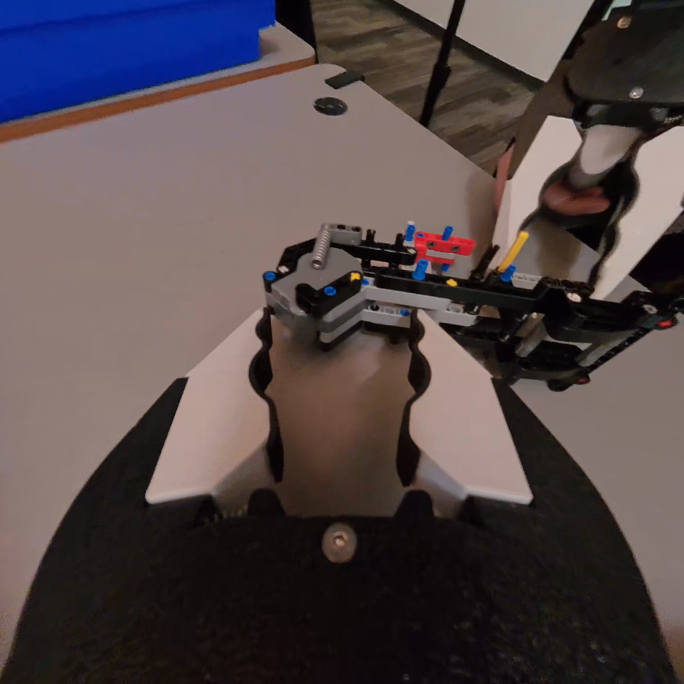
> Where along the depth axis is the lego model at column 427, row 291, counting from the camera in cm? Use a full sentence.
Measured from the camera, the lego model at column 427, row 291 is 14.3 centimeters away.
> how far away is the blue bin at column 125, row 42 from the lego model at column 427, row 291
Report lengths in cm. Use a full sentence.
The lego model at column 427, row 291 and the blue bin at column 125, row 42 sit about 34.2 centimeters from each other.
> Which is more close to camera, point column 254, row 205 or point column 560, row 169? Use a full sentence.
For point column 254, row 205 versus point column 560, row 169, closer to the camera is point column 560, row 169.
